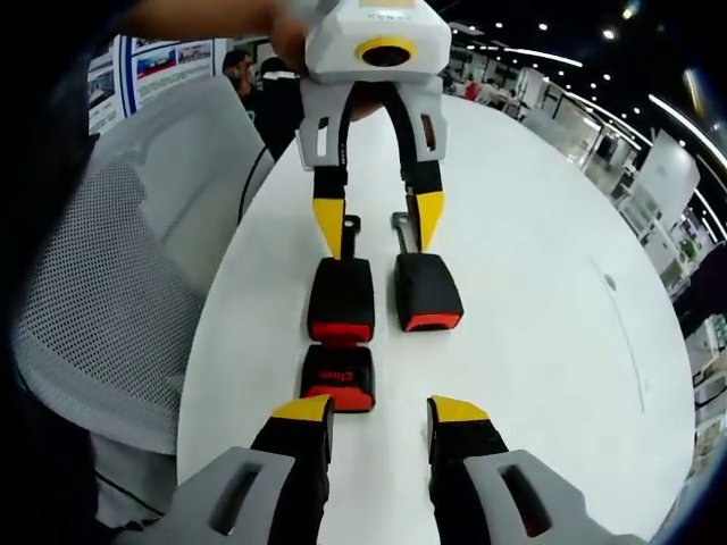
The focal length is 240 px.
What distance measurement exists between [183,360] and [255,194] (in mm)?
255

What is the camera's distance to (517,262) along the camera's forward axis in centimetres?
28.4

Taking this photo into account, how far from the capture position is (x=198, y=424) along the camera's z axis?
0.133 meters

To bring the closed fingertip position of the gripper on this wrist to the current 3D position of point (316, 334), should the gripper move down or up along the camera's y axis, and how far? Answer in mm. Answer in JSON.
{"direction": "up", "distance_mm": 21}

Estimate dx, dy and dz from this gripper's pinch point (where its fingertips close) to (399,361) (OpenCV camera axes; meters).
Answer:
(0.019, 0.005, 0.067)

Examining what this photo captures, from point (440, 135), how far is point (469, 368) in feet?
0.635

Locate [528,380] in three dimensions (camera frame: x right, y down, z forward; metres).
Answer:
(0.157, 0.100, 0.189)

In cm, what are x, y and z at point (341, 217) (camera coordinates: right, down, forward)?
(-2.1, -4.5, 16.5)

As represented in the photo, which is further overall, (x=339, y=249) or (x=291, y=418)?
(x=339, y=249)

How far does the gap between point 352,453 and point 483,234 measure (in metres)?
0.303

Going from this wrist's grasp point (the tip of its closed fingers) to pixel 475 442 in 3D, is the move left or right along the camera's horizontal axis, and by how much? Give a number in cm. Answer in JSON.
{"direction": "right", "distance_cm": 3.3}

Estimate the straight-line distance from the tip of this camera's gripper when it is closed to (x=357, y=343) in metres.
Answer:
0.073

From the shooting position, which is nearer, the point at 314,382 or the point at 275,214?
the point at 314,382

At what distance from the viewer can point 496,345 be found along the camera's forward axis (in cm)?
20.9

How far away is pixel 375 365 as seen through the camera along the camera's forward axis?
18.8cm

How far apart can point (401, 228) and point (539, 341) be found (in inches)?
8.23

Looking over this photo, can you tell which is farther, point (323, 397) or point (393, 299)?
point (393, 299)

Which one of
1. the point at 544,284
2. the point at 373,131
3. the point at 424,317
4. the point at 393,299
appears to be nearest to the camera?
the point at 424,317

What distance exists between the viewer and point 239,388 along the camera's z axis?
0.159 metres

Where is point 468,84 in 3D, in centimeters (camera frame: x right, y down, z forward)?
(166.7, -338.6, 285.8)

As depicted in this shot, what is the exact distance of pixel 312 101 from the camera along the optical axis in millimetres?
125

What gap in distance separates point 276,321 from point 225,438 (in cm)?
11.4

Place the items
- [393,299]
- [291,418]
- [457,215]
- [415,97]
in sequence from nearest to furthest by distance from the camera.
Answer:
[291,418] → [415,97] → [393,299] → [457,215]

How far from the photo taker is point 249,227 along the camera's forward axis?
263 mm

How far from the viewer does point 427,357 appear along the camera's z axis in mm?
197

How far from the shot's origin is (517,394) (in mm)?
180

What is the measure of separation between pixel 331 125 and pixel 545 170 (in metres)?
0.763
